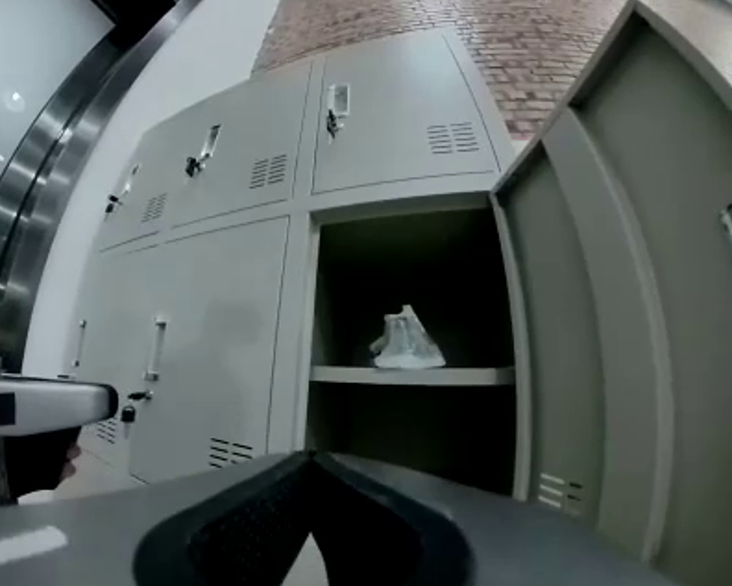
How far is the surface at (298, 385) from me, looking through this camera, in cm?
31.1 cm.
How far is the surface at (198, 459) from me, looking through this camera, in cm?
28.9 cm.
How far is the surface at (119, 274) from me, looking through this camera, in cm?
44.1 cm.
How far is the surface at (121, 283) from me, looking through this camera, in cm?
43.0 cm.
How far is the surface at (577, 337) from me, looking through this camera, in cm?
21.3 cm.
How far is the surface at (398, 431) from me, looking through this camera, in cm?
57.8 cm.
